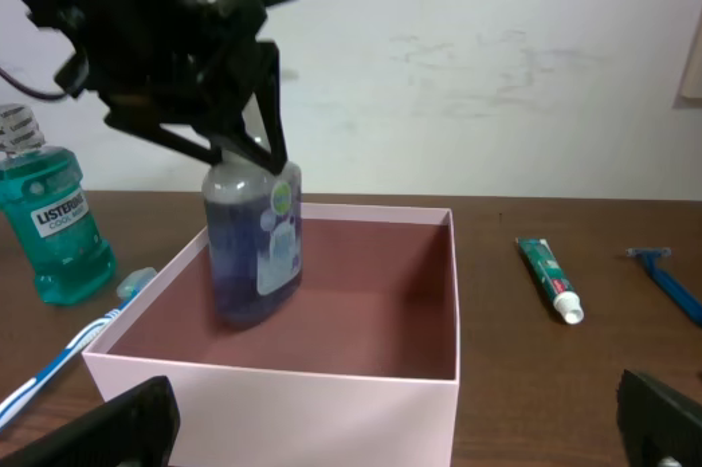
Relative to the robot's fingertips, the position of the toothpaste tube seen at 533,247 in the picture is higher.
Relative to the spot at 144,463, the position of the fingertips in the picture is higher.
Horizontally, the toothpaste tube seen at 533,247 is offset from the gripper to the right.
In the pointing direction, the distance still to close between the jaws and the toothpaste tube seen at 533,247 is 35.1 cm.
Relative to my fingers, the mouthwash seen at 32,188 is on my left.
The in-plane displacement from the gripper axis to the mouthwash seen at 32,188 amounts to 29.7 cm left and 3.9 cm down.
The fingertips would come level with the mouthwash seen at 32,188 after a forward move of 27.1 cm.
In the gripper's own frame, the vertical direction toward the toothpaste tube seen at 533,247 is down.
